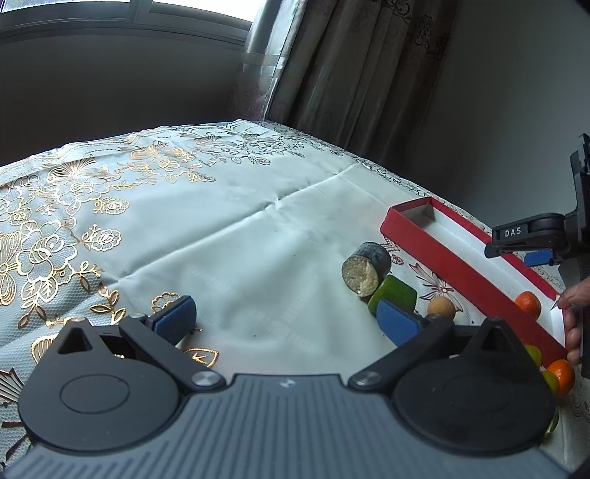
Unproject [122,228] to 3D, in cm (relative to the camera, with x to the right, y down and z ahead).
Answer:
(-13.1, -0.4, 19.2)

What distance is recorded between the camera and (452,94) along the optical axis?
102.1 centimetres

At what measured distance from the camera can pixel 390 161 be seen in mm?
1264

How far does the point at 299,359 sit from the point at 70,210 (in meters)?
0.219

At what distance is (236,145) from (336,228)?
0.819 feet

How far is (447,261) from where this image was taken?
0.266 metres

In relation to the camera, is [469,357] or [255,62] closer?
[469,357]

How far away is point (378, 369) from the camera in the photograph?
0.064 meters

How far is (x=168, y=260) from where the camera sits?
183 millimetres

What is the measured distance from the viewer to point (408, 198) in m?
0.488

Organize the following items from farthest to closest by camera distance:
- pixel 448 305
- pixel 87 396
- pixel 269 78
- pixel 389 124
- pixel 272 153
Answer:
1. pixel 389 124
2. pixel 269 78
3. pixel 272 153
4. pixel 448 305
5. pixel 87 396

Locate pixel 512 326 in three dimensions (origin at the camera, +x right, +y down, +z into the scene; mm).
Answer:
(246, 102, 211)

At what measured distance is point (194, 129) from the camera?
47.2 centimetres

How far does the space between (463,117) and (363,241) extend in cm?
116.3

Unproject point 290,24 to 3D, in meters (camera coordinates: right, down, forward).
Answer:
(0.009, -0.583, 0.604)

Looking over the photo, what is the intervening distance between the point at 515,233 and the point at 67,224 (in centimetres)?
40.4

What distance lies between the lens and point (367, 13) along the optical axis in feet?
2.184

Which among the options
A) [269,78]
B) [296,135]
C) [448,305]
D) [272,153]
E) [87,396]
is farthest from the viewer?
[269,78]

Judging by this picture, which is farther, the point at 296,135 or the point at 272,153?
the point at 296,135

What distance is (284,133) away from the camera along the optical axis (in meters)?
0.617

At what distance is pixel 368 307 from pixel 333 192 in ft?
0.718

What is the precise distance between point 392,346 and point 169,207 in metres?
0.222

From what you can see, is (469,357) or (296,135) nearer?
(469,357)
